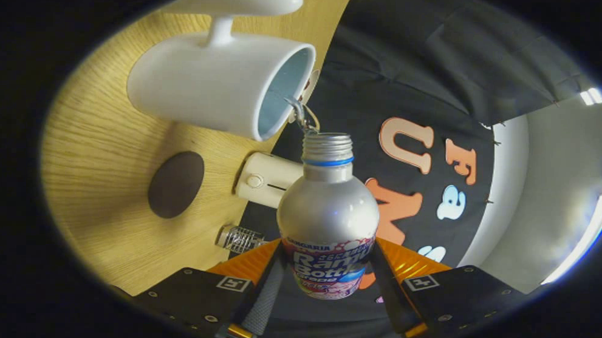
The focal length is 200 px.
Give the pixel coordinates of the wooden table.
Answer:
[93, 150]

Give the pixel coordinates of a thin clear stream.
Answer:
(301, 114)

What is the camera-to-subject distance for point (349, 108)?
67.1cm

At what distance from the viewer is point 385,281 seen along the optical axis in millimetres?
88

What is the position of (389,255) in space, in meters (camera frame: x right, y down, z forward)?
(0.052, 0.061, 0.102)

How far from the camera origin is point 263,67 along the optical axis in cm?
7.3

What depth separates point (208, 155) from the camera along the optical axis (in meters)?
0.238

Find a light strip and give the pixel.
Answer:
(585, 235)

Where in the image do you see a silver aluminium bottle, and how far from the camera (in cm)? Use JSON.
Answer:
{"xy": [327, 217], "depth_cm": 9.9}

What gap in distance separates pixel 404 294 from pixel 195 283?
97 millimetres

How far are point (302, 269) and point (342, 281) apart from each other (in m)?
0.031

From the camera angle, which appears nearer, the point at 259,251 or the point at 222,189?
the point at 259,251

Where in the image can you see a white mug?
(220, 81)

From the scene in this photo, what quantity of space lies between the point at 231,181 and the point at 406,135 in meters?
0.627

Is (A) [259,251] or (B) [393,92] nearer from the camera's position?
(A) [259,251]

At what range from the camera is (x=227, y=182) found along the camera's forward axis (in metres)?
0.367

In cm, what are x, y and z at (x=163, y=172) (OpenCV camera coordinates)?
(-12.8, 0.3, 15.2)

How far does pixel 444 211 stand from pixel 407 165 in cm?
29.4

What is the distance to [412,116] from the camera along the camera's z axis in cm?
66.9

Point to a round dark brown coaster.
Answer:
[175, 184]

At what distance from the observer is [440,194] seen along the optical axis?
25.98 inches

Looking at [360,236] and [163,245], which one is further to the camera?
[163,245]

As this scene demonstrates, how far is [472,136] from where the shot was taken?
0.670 m
